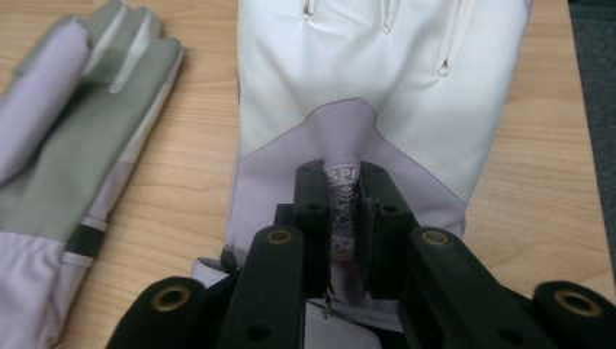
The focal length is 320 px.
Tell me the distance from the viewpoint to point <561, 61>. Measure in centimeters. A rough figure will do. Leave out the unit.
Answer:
22
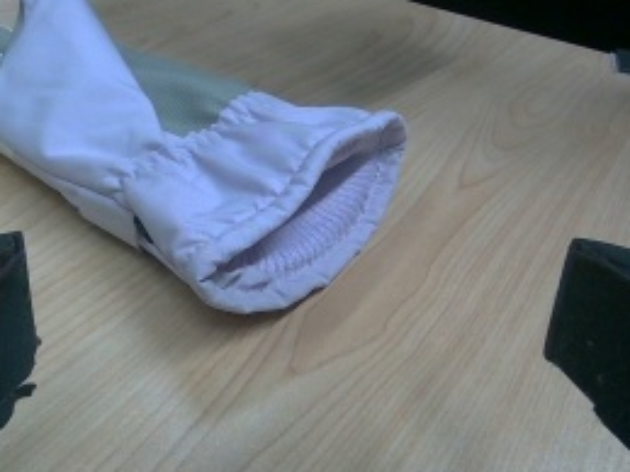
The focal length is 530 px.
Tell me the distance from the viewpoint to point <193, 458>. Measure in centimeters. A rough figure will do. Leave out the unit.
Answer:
13
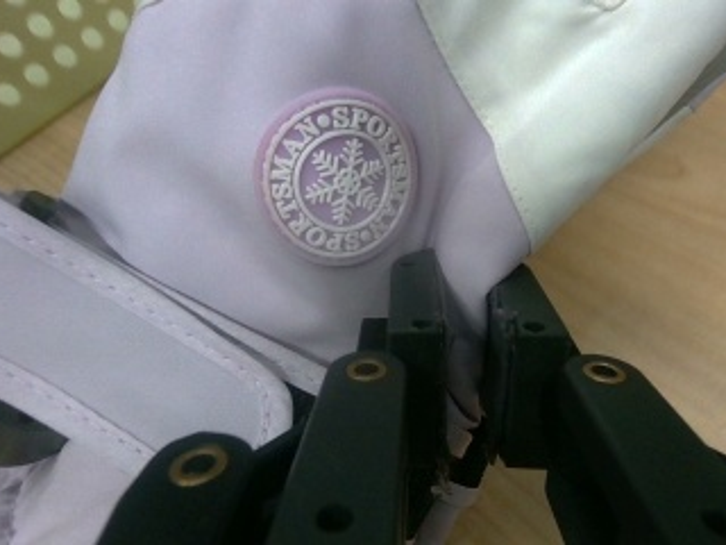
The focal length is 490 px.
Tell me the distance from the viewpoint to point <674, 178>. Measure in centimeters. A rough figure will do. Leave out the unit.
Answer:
18
